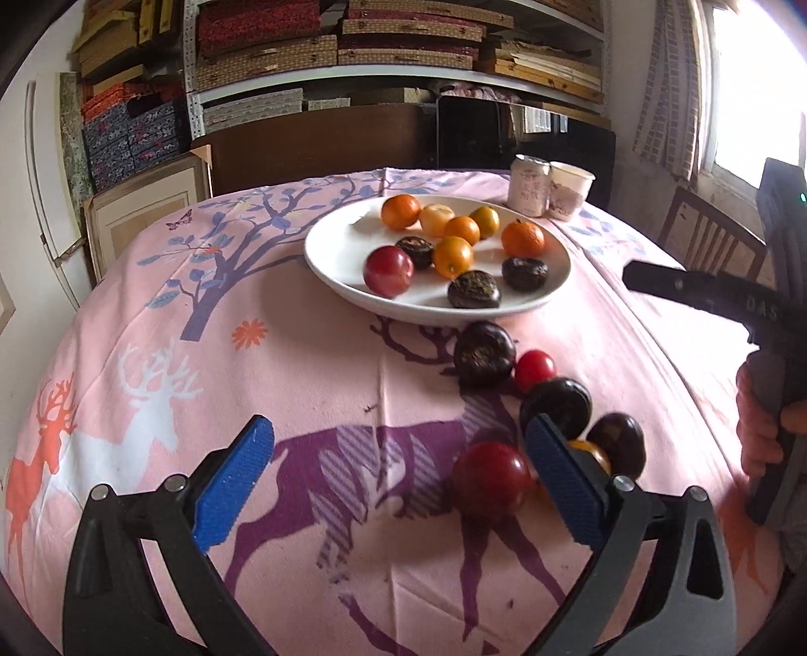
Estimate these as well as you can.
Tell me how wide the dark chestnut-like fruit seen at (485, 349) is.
I'd put it at 0.040 m.
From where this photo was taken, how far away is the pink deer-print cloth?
It's 0.235 m away.
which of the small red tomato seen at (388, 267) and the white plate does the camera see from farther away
It's the white plate.
